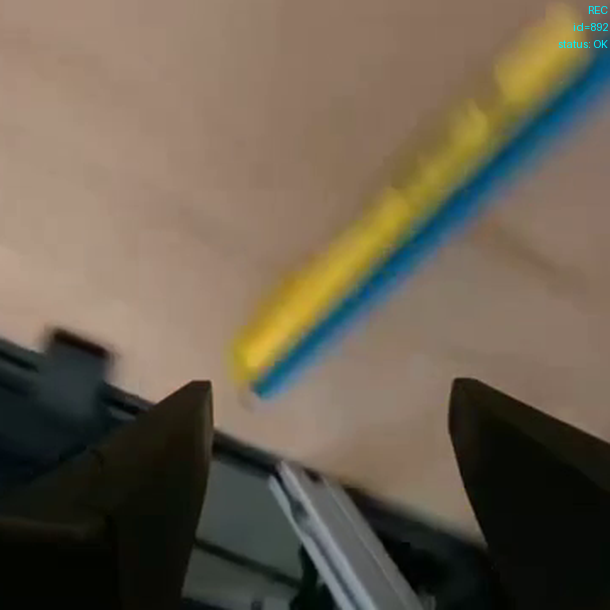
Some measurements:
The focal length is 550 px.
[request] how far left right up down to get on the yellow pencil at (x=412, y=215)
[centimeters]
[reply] 2.7 to the right and 2.5 up
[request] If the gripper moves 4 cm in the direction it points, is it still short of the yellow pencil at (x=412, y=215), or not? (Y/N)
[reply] Y
